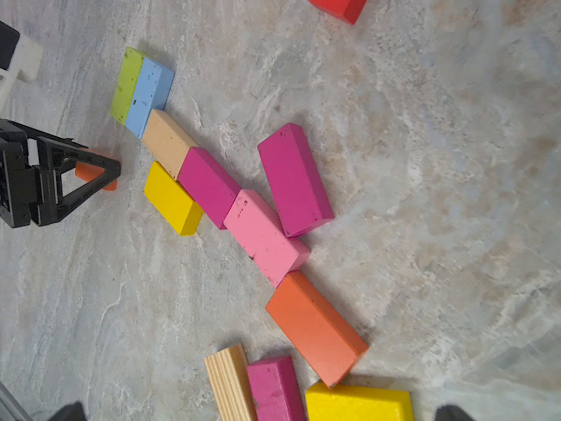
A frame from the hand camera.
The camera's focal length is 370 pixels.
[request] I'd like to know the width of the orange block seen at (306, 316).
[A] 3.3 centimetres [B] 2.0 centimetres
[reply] [A]
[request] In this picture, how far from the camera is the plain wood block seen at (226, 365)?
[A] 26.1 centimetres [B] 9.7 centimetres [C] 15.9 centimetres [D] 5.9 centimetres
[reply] [A]
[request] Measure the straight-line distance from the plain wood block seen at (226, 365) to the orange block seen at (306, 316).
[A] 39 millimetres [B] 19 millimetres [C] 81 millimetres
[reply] [C]
